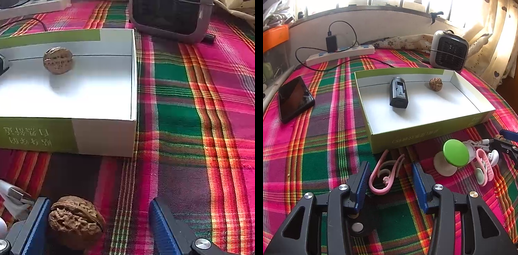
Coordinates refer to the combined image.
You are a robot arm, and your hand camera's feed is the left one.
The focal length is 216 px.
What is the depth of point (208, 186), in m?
0.129
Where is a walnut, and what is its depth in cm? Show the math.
Pixel: (75, 221)
Opposite edges: (48, 213), (103, 233)
Size in the image = sqrt((103 - 48)**2 + (233 - 213)**2) = 59 px
Real size ~ 3.0 cm
Distance from the camera = focal length * real size / size in the image = 216 * 3.0 / 59 = 11.0 cm
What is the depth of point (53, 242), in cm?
11.4
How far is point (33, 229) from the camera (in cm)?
8.8
